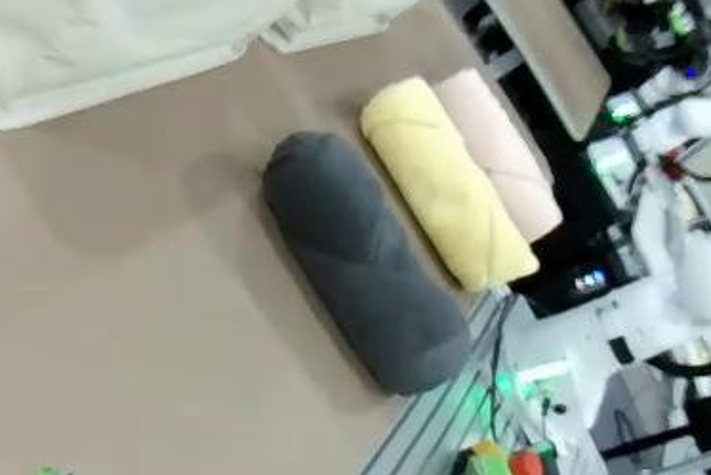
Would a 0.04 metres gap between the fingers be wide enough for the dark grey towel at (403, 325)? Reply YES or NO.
NO
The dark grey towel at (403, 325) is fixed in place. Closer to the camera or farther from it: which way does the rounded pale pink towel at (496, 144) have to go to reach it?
Closer
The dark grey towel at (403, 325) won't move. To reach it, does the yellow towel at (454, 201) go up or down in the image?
Down
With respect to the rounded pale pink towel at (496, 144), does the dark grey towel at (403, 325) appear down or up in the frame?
Down
